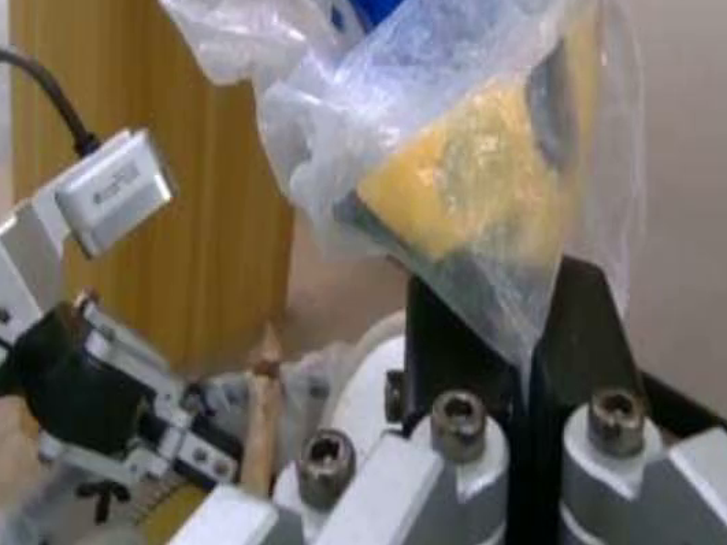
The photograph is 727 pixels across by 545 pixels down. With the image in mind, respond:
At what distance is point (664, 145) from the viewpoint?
91.5 cm

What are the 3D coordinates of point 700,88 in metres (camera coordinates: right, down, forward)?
(0.468, -0.192, 0.872)

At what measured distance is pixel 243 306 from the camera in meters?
0.972

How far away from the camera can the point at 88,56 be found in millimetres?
668

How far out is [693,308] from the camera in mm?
933

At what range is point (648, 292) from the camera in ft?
3.185

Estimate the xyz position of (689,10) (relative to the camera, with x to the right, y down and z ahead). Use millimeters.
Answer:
(447, -270, 860)

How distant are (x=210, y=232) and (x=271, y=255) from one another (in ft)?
0.434

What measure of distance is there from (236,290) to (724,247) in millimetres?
692

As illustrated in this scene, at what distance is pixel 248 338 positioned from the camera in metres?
1.006

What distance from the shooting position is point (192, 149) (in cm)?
80.7

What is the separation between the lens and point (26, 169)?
657mm

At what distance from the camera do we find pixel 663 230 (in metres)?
0.939

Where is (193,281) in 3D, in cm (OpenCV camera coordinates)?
(-21.4, 0.8, 87.7)
